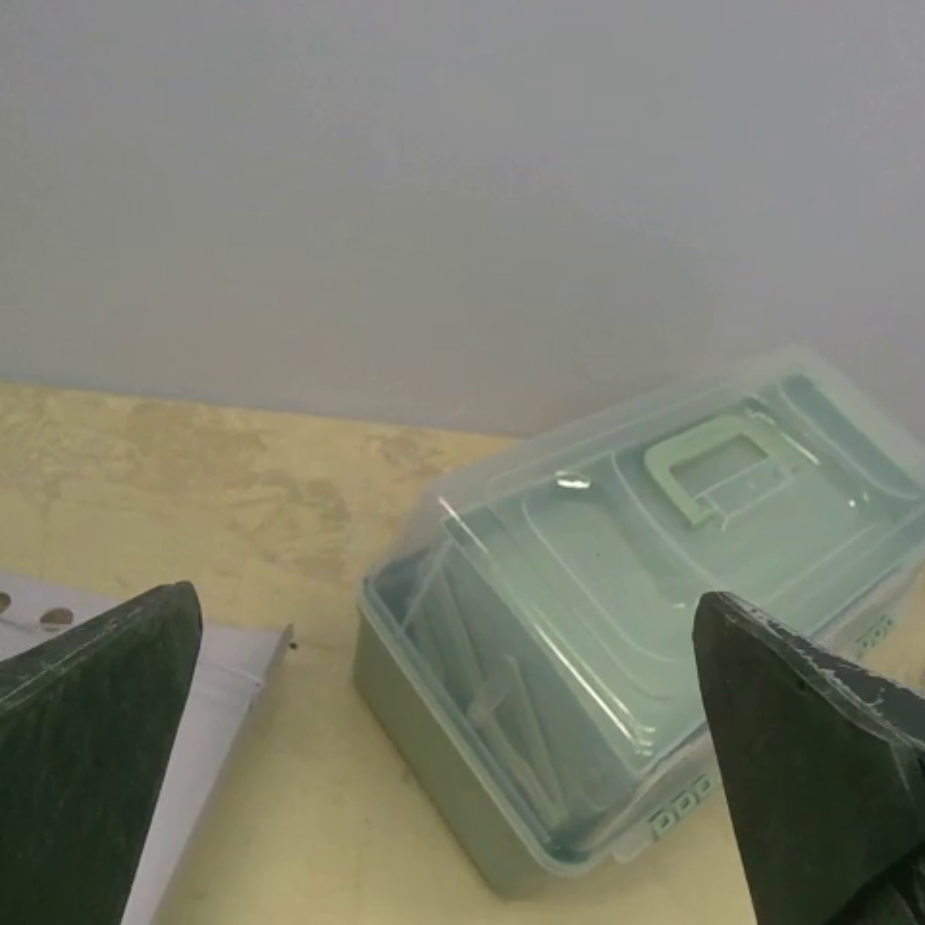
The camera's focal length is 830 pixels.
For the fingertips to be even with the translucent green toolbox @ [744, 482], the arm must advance 26.5 centimetres.
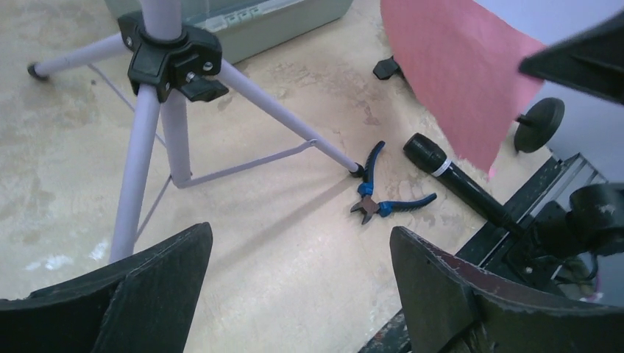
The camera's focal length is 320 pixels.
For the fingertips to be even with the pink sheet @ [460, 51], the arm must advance 24.5 centimetres.
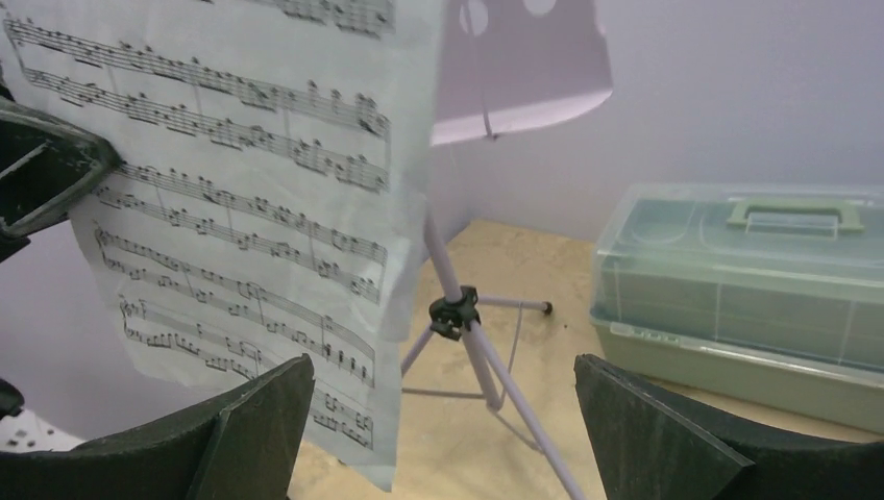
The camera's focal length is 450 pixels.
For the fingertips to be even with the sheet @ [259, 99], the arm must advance 7.2 centimetres.
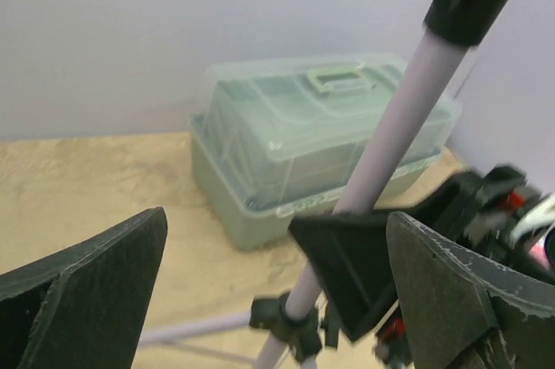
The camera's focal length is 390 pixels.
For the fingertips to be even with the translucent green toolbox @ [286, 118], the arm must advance 27.8 centimetres.
